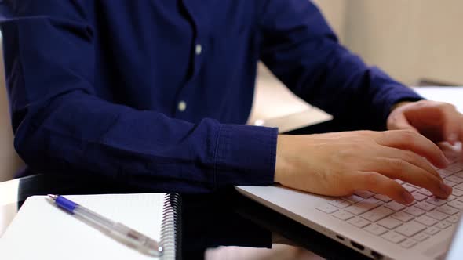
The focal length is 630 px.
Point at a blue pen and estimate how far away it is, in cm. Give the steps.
Location: (111, 227)
Edge pixels: (48, 195), (162, 253)
Apparent size = √((162 - 48)² + (253 - 195)²) = 128 px
Real size ≈ 11.7 cm
Depth = focal length × real size / apparent size = 630 × 11.7 / 128 = 57.6 cm
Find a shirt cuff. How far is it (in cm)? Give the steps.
Location: (245, 155)
Edge pixels: (214, 182), (277, 128)
Apparent size = √((277 - 214)² + (182 - 128)²) = 83 px
Real size ≈ 9.1 cm
Depth = focal length × real size / apparent size = 630 × 9.1 / 83 = 69.1 cm
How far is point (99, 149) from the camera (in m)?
0.688
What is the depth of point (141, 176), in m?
0.684
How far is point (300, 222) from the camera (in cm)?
62.5
